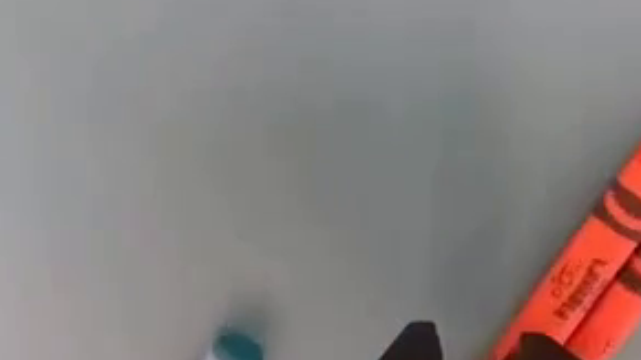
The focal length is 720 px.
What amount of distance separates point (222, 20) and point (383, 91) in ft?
0.079

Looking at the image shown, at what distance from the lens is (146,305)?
4.63 inches

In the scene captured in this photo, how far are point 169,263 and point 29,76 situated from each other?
33mm

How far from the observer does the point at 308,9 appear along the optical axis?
10.1 centimetres

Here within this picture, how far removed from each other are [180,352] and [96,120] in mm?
40

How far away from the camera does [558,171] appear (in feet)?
0.352

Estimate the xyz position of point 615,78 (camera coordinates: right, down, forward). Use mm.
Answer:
(44, -15, 102)

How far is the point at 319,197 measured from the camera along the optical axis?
0.110m

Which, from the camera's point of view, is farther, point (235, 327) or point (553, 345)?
point (235, 327)

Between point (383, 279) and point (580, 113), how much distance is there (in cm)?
4.0

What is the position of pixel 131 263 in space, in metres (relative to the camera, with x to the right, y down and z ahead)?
(-0.029, 0.013, 0.115)

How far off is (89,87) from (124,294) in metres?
0.033

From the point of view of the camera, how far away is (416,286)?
115 mm

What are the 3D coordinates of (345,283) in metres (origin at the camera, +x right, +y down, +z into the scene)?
(0.004, 0.017, 0.115)

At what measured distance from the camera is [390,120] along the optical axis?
0.106 metres

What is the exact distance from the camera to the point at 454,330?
0.386ft

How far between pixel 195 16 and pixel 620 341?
8.3 centimetres

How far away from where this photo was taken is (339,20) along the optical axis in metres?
0.101

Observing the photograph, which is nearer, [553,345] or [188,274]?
[553,345]

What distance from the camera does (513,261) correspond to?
0.113m
